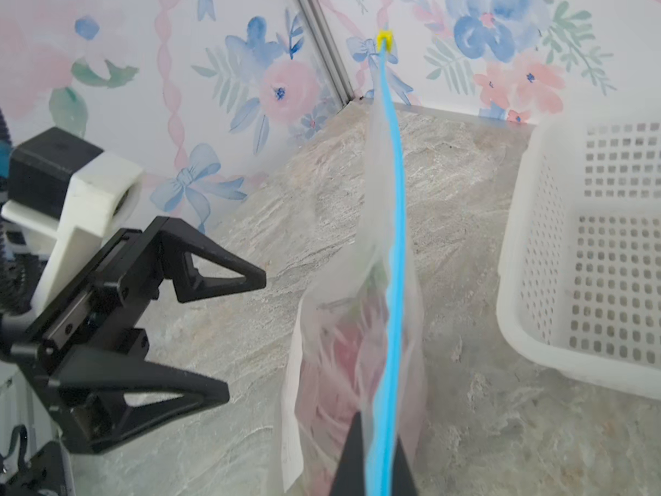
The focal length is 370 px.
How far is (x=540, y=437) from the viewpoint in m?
0.29

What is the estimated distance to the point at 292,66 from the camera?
0.78m

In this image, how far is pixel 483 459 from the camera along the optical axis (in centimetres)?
30.5

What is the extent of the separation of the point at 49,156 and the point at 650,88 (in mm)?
562

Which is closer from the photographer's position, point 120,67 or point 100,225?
point 100,225

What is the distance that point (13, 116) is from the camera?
0.57 m

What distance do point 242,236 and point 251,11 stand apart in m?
0.40

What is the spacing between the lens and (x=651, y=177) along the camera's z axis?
333 millimetres

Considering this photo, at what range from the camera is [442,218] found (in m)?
0.48

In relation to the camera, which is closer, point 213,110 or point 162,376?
point 162,376

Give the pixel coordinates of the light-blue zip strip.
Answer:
(395, 236)

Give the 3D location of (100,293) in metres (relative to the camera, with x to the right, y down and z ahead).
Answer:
(-0.136, 0.024, 0.244)

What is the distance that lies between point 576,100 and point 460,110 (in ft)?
0.65

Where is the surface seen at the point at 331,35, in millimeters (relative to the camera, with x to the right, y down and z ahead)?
(4, -417, 751)

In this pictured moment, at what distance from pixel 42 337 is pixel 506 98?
0.59 m

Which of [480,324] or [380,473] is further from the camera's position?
[480,324]

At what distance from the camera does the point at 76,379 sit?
0.20 meters

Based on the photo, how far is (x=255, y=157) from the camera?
0.79 metres
